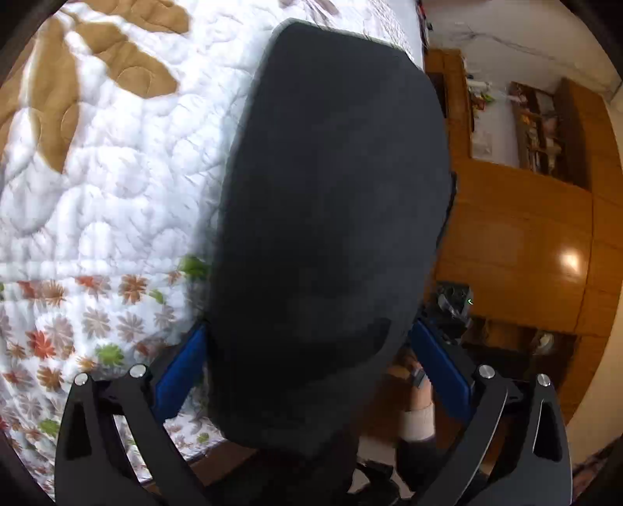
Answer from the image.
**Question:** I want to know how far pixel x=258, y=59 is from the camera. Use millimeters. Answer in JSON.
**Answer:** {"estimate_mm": 101}

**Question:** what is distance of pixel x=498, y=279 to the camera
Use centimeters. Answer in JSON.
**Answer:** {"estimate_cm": 145.4}

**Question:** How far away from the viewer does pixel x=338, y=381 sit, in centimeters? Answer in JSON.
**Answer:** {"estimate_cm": 10.3}

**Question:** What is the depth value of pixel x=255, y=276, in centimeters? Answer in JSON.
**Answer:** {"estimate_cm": 9.3}

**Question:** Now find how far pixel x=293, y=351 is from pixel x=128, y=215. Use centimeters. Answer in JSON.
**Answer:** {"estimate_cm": 8.9}

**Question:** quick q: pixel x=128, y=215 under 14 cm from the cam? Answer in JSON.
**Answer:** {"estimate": true}

